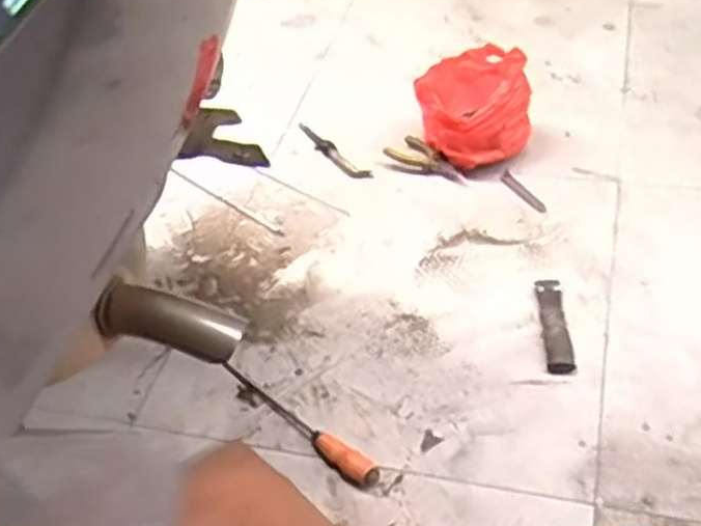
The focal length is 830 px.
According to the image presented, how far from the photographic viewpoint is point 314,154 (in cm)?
142.9

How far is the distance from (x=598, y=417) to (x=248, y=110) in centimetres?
86.4

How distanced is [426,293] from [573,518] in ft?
1.286

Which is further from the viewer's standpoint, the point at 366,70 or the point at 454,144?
the point at 366,70

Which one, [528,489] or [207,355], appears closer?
[207,355]

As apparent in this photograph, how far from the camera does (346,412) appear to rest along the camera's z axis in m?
1.048

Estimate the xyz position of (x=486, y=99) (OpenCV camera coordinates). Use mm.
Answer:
(216, -260, 1327)

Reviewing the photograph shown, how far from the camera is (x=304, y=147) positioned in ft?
4.729

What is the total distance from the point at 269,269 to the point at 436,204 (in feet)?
0.923

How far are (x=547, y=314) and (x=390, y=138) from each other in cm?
45.5

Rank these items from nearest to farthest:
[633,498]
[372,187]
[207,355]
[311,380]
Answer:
[207,355] < [633,498] < [311,380] < [372,187]

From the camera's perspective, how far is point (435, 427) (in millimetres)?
1026

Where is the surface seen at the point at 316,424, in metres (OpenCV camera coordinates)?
(-0.043, 0.205, 1.038)

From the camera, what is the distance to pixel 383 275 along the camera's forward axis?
3.981 ft

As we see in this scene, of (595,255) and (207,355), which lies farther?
(595,255)

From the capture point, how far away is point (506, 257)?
1213mm

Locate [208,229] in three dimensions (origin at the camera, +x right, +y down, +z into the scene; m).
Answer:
(-0.228, -0.053, 1.334)

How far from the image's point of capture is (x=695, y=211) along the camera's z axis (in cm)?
124.3

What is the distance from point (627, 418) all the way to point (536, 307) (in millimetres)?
203

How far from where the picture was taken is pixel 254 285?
1251 millimetres

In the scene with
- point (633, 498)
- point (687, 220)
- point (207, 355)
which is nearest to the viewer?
point (207, 355)

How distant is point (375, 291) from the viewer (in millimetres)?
1198
